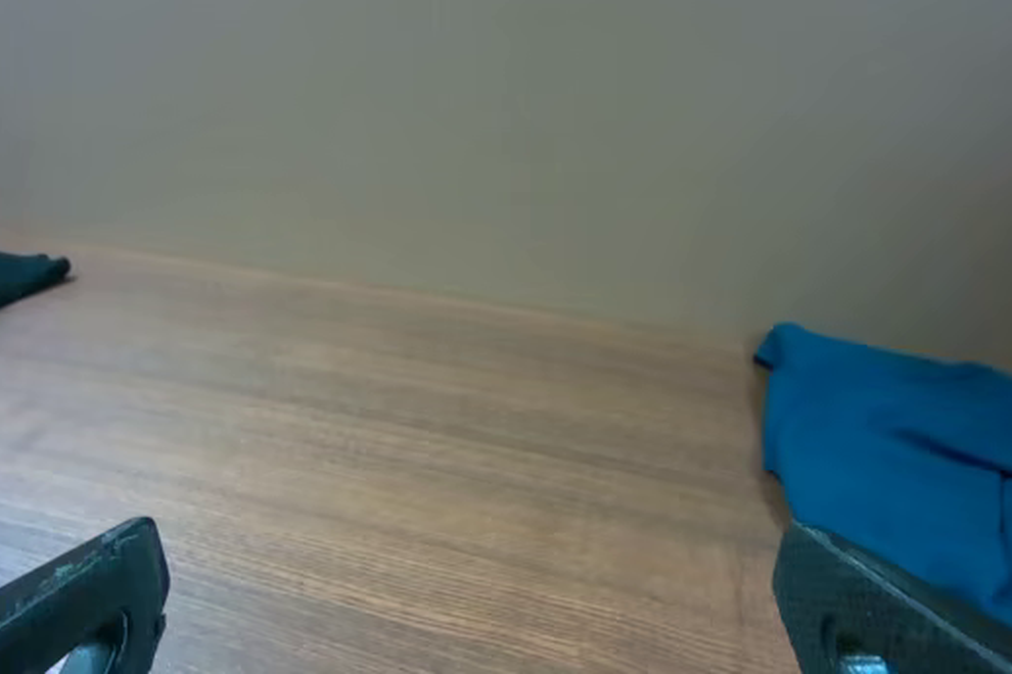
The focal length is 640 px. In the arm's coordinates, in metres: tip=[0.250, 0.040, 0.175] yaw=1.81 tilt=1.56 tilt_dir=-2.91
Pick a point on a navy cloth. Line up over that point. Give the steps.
Navy cloth: pixel (942, 459)
Spot straight below the gripper: below the image
Offset right in the image ≈ 0.305 m
Offset up in the image ≈ 0.259 m
Image right, in the arm's axes = (cos(yaw), sin(yaw)) = (cos(1.81), sin(1.81)) = (-0.237, 0.972)
Image up, in the arm's axes = (-sin(yaw), cos(yaw)) = (-0.972, -0.237)
Move = offset right × image right + offset up × image up = 0.305 × (-0.237, 0.972) + 0.259 × (-0.972, -0.237) = (-0.324, 0.235) m
Target = tip + move = (0.250, 0.040) + (-0.324, 0.235) = (-0.074, 0.275) m
Distance to move = √((-0.324)² + 0.235²) = 0.400 m
Lined up before moving (within 0.02 m)? 0.400 ≥ 0.02, so no
